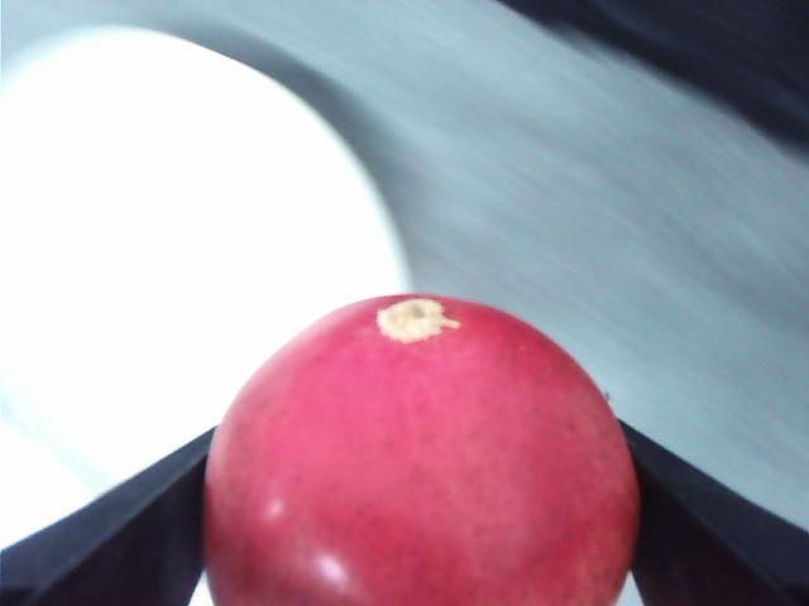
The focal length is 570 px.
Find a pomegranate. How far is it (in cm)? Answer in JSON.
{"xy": [420, 455], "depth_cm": 7.2}
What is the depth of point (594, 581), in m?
0.074
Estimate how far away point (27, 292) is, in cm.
25.7
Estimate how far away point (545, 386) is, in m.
0.082
